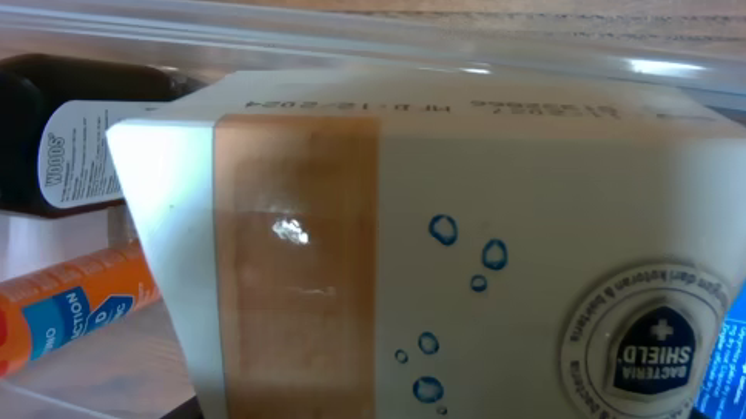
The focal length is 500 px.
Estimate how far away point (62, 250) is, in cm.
23.9
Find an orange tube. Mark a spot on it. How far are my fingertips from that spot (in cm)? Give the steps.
Where the fingertips would meet: at (429, 400), depth ≈ 9.5 cm
Orange tube: at (11, 321), depth ≈ 15.4 cm
Forward = object depth − fingertip depth = 15.4 − 9.5 = 5.9 cm
Right of the fingertips ≈ -13.0 cm
Down from the fingertips ≈ -0.2 cm
Total distance = √(forward² + right² + down²) = √(5.9² + (-13.0)² + (-0.2)²) = 14.3 cm
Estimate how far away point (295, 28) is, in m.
0.195
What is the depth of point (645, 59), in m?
0.173
